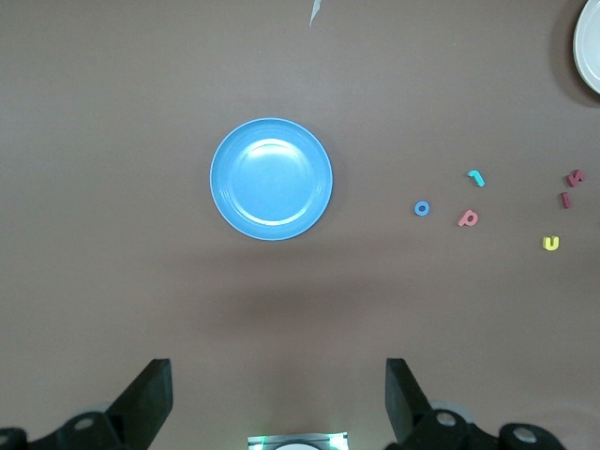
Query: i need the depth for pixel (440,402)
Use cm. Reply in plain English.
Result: The depth of pixel (440,402) is 69.2 centimetres.
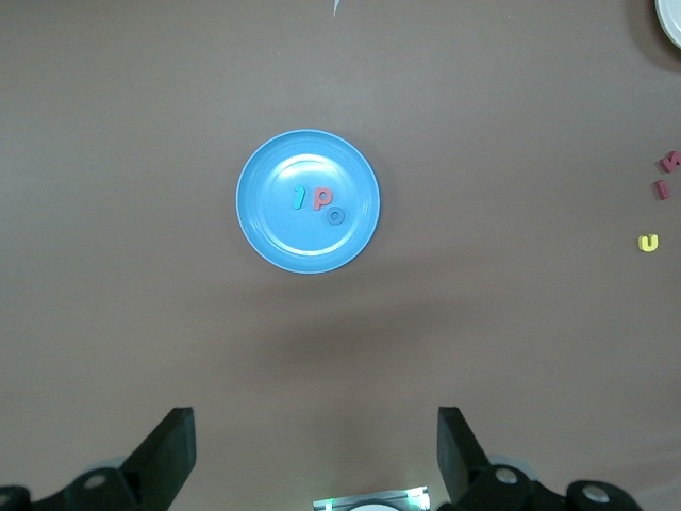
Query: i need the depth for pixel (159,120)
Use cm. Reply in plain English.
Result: The depth of pixel (159,120) is 56.7 centimetres.
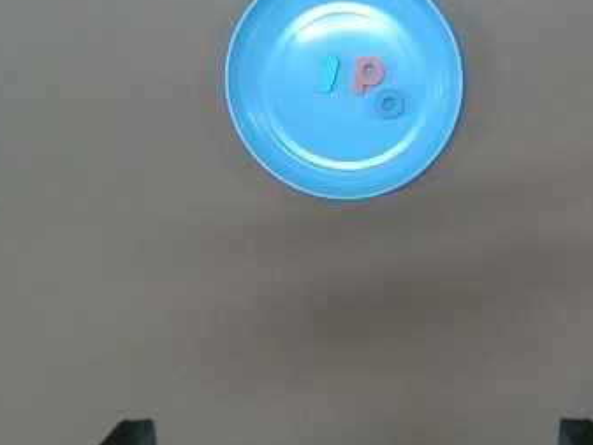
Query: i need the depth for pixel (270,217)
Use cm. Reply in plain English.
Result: The depth of pixel (270,217) is 62.6 centimetres.
